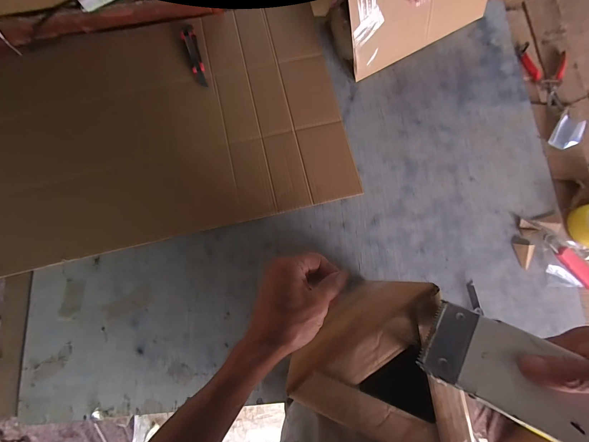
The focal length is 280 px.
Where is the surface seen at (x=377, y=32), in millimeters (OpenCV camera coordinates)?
(191, -433, 648)

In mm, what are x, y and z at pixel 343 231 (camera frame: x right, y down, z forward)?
(114, 24, 651)

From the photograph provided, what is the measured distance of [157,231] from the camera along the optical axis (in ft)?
4.358

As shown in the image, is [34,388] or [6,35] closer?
[34,388]

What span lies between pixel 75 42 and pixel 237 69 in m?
0.465

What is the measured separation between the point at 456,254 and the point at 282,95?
1.830ft

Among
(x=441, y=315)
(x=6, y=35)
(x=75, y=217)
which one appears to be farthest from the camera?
(x=75, y=217)

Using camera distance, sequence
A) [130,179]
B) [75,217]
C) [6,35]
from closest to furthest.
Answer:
1. [6,35]
2. [75,217]
3. [130,179]

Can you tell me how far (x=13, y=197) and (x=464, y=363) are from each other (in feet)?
3.866

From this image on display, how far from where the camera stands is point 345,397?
27.8 cm

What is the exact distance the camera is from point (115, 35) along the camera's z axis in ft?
2.465

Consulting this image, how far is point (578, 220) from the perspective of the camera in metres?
0.625

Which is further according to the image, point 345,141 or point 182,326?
point 345,141

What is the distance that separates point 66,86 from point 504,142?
1.212m

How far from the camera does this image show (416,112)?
0.702 m

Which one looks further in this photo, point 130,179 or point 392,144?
point 130,179

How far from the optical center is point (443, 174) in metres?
0.670

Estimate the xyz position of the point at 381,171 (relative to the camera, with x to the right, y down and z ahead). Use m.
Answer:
(0.209, -0.120, 0.675)

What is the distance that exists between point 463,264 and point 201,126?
2.239 ft

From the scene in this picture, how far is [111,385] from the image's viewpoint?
589mm

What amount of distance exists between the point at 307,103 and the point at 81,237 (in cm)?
94.1

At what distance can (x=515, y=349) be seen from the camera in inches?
9.08

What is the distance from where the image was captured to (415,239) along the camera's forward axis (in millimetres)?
647
